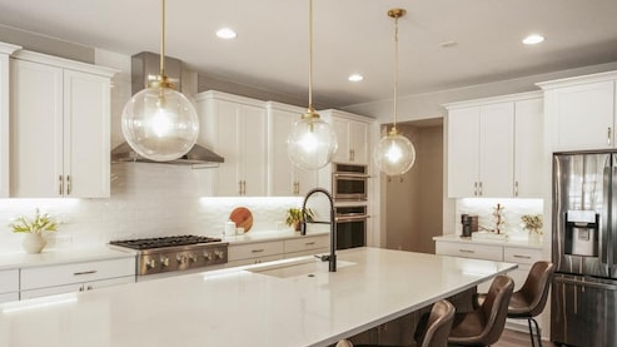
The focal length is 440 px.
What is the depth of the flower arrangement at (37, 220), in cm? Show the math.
Edges: (10, 223), (58, 223)
Real size ≈ 37.9 cm
Apparent size = 58 − 10 = 48 px
Depth = focal length × real size ÷ apparent size = 440 × 37.9 ÷ 48 = 347.4 cm
